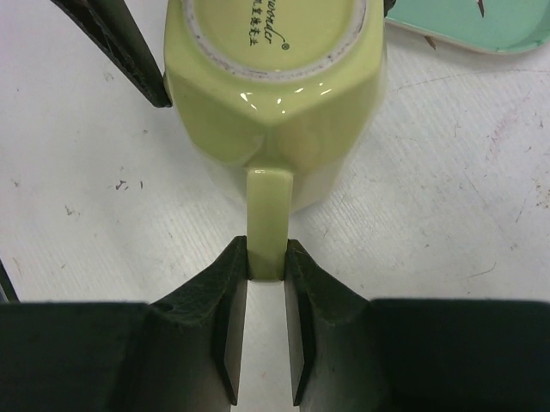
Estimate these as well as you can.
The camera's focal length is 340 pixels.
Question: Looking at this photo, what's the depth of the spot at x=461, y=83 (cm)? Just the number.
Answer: 22.3

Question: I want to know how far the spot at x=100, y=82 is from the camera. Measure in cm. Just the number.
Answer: 25.1

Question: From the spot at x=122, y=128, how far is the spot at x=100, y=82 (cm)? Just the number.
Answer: 4.1

